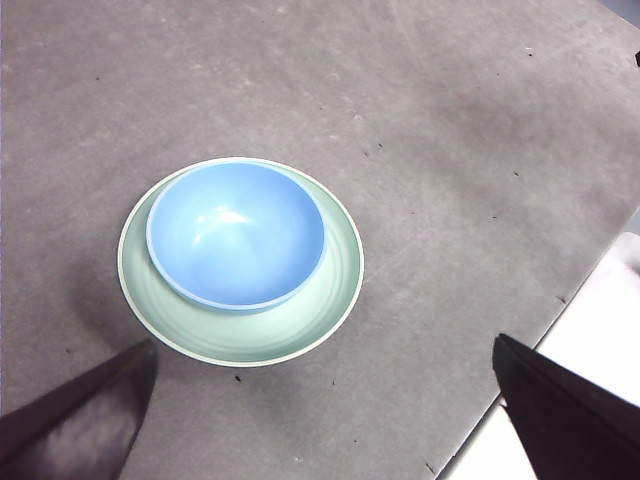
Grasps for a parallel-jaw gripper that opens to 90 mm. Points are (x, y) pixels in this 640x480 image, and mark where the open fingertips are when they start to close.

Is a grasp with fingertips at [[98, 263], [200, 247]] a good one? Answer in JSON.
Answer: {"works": true}

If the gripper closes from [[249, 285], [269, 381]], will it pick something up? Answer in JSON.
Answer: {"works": true}

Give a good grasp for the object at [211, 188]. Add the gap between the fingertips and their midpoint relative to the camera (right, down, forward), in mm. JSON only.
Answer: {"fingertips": [[110, 283], [227, 259]], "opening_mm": 87, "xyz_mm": [-121, 23, 351]}

